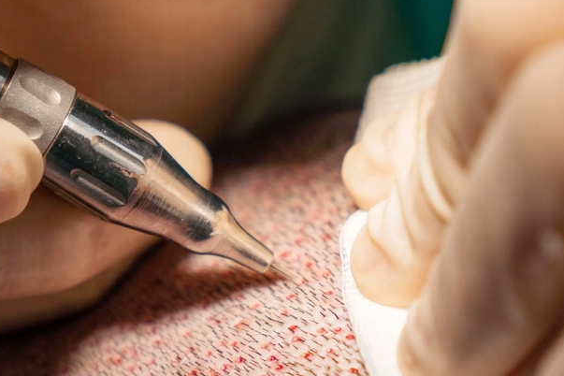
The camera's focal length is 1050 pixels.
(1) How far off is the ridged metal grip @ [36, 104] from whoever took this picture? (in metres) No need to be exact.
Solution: 0.19 meters
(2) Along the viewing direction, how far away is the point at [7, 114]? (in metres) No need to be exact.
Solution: 0.18 meters
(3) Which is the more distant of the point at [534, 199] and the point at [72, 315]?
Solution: the point at [72, 315]
